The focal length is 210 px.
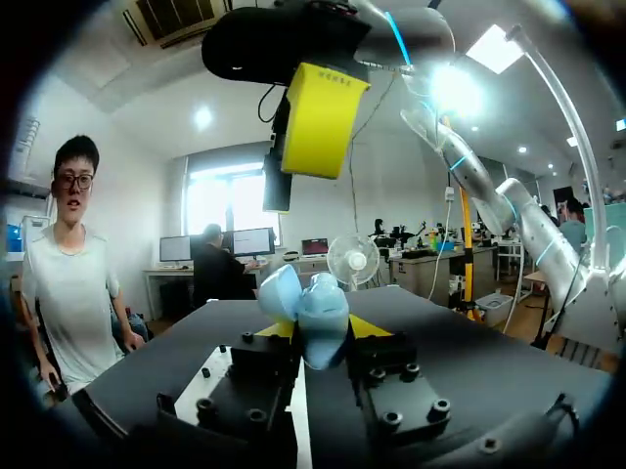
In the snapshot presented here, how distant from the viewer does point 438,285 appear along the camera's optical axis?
1541mm

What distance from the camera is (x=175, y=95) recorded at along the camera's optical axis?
55.53 inches

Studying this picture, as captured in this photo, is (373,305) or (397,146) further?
(397,146)

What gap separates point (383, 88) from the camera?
1857 millimetres

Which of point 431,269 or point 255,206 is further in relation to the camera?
point 255,206

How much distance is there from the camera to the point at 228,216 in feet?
9.202

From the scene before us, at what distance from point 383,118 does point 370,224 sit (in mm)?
1559

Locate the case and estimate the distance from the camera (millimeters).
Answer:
(308, 314), 84 millimeters

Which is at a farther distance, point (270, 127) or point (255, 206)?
point (255, 206)

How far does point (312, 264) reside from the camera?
7.513ft

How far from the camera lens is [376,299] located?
574mm

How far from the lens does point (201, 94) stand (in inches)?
61.02

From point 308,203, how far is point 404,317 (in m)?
2.522

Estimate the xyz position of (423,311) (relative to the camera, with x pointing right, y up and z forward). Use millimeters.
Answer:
(238, -171, 424)

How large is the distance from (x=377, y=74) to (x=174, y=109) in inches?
93.33

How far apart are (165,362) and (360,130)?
322.2cm

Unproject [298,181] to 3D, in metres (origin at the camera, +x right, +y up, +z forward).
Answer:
(-0.330, 0.815, 2.820)

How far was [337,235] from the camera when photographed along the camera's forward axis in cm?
281.4
